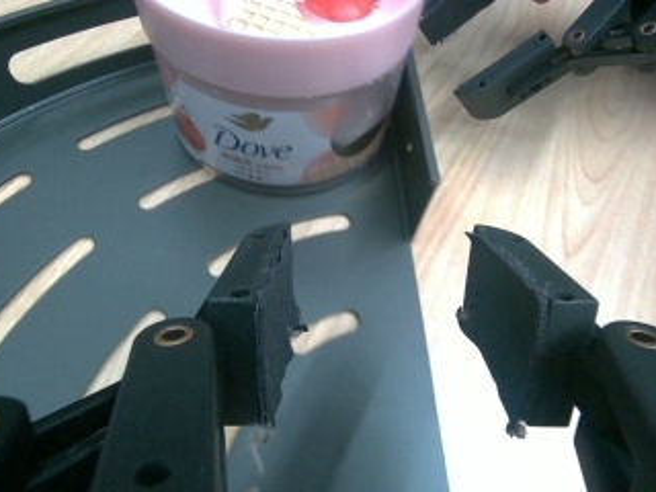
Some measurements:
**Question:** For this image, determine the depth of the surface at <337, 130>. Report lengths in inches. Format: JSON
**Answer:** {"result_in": 6.1}

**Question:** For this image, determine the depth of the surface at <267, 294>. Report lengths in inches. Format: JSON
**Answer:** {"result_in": 3.2}

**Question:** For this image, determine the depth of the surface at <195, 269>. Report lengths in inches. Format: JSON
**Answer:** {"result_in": 6.3}

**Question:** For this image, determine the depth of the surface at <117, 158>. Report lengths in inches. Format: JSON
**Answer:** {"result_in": 7.1}

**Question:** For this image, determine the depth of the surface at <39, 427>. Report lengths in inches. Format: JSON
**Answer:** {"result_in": 2.4}

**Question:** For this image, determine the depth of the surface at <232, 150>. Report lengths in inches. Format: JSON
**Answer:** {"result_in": 6.3}

